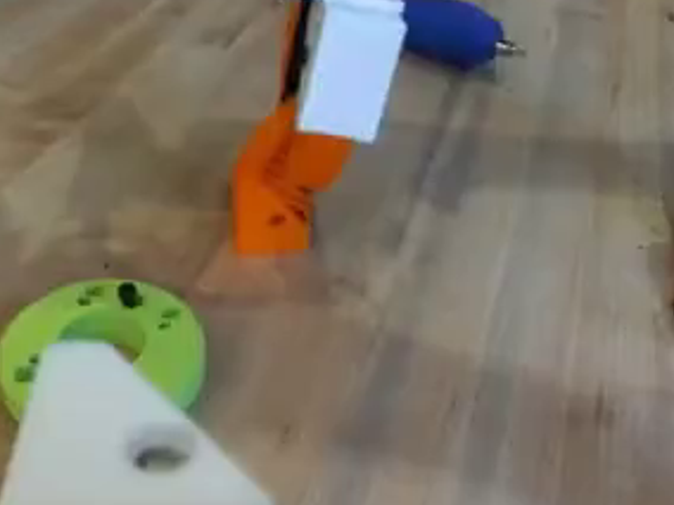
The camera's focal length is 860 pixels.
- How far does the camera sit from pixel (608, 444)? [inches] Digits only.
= 14.9
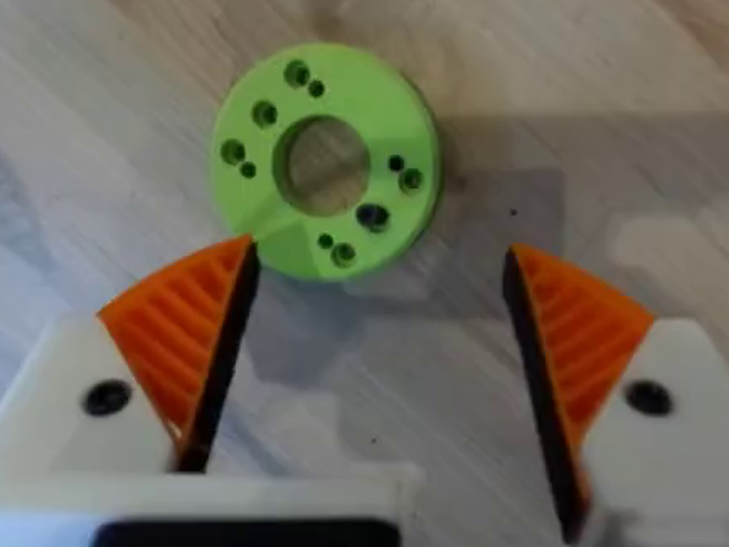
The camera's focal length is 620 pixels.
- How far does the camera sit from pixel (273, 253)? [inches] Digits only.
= 9.5
